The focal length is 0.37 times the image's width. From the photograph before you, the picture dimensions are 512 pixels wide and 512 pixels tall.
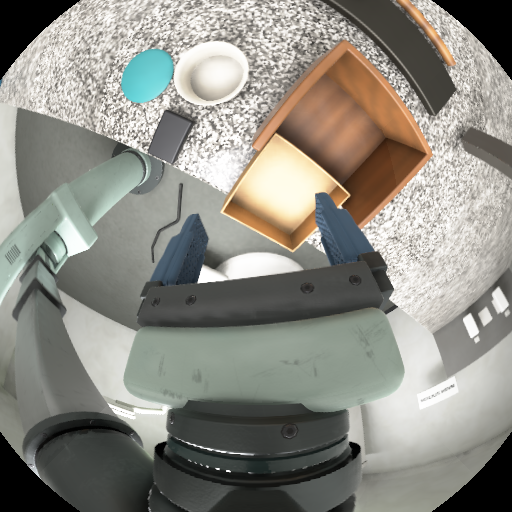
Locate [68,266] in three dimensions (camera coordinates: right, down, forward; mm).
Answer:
(-2977, 167, 1896)

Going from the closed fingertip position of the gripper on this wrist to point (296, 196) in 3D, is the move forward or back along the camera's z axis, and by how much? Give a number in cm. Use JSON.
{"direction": "forward", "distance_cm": 18.6}

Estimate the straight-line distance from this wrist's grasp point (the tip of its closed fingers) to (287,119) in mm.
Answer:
217

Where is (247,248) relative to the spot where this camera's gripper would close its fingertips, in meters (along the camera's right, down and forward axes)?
(-0.077, -0.034, 1.509)

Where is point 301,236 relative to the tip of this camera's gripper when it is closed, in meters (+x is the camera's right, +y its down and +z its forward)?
(0.087, -0.006, 0.205)

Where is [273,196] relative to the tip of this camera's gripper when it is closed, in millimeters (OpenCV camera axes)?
(31, -79, 187)

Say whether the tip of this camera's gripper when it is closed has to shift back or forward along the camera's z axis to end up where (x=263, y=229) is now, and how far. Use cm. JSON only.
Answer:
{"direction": "forward", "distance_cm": 19.5}

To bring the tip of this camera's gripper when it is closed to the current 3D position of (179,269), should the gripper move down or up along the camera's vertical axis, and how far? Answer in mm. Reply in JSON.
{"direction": "down", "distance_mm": 40}

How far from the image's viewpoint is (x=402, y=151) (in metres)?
0.201

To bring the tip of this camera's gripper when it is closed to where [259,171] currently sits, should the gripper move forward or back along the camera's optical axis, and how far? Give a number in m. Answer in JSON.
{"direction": "forward", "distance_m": 0.154}

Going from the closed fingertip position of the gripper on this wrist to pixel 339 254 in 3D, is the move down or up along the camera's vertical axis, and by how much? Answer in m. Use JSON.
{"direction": "down", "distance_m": 0.032}

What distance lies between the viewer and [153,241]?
158.0 centimetres

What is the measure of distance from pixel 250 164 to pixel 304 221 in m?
0.165

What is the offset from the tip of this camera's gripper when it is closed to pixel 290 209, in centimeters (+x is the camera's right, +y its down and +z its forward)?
(6.6, -5.9, 20.5)

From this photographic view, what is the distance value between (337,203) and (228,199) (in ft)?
0.611

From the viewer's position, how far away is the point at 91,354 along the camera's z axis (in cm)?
227.3

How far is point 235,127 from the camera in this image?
0.874 feet

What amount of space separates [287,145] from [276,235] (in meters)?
0.170

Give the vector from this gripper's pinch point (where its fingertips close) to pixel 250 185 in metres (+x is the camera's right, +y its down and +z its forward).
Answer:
(-0.012, -0.095, 0.172)

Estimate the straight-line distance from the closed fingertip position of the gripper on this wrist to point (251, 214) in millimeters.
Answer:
213
